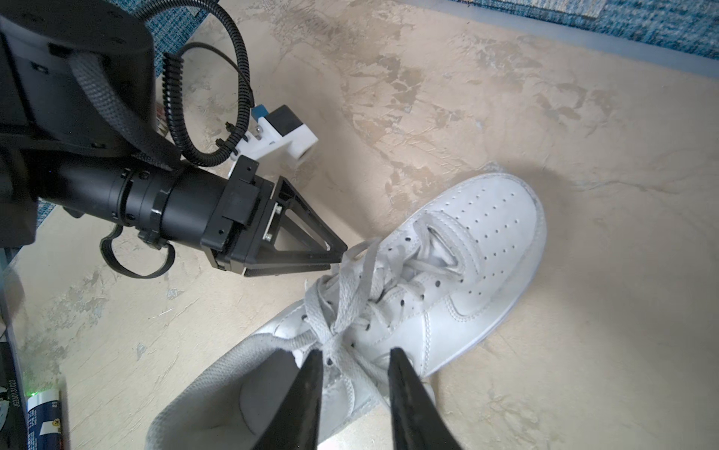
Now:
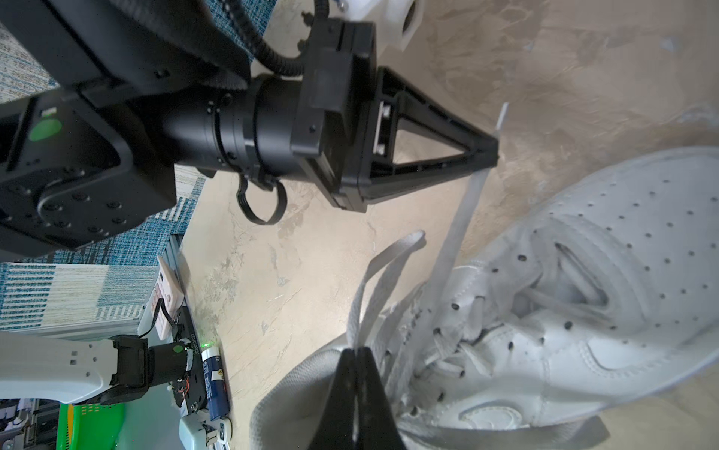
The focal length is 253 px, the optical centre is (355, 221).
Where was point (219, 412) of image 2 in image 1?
out of view
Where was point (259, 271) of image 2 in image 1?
[143, 285]
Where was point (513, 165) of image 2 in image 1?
[397, 188]
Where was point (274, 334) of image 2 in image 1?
[154, 356]
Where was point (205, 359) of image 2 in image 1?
[31, 408]
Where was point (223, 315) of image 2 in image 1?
[75, 345]
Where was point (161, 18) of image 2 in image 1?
moved
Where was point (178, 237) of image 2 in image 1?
[8, 251]
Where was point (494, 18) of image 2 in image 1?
[387, 85]
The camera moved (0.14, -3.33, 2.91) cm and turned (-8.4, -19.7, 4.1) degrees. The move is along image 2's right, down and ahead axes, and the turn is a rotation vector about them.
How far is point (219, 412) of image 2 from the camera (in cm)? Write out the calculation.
In image 1: out of view, so can't triangulate
Depth ≈ 37.4 cm
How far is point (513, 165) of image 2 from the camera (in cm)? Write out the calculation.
In image 1: (397, 188)
Lens distortion: small
Corrected for the turn = (397, 188) rotated by (8.4, 19.7, -4.1) degrees = (495, 135)
Parallax in y = 135 - 165 = -30 px
Pixels from centre = 135 - 221 = -86 px
Depth = (focal length * move down - pixels from centre * move ahead) / parallax = (253 * (-3.33) - (-86) * 2.91) / (-30) = (-842.49 - (-250.26)) / (-30) = -592.23 / (-30) = 19.7 cm
